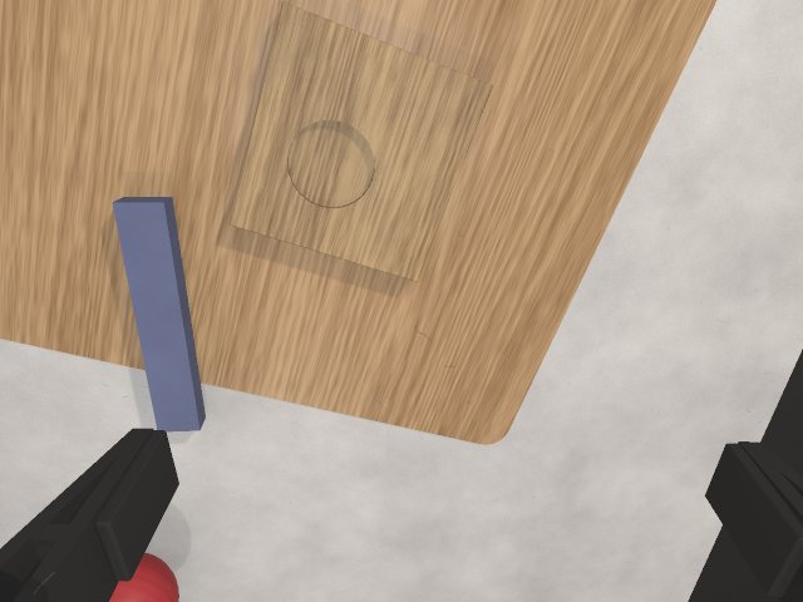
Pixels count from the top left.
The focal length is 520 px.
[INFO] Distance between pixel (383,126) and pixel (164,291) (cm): 12 cm
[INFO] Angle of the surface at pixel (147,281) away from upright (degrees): 90 degrees
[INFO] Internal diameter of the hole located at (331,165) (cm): 4 cm
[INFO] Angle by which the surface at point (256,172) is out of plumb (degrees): 90 degrees
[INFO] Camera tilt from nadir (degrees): 24 degrees
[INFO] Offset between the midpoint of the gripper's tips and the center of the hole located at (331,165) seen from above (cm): 4 cm
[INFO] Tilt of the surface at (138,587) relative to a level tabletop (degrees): 77 degrees
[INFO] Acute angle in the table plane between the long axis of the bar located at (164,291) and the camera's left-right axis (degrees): 89 degrees
